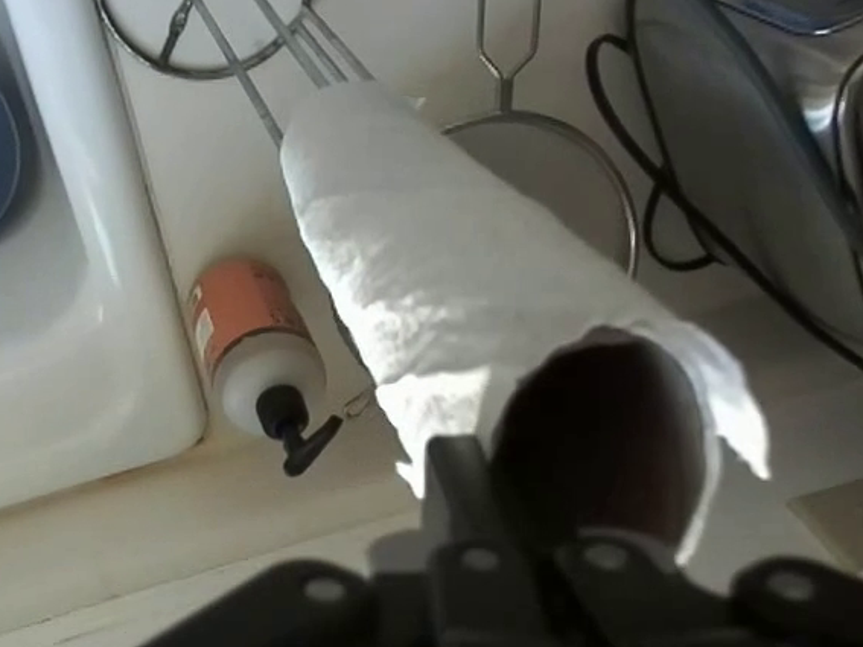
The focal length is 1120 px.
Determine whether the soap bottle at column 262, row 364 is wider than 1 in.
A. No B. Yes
B.
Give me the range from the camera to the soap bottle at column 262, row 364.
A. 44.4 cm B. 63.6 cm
B.
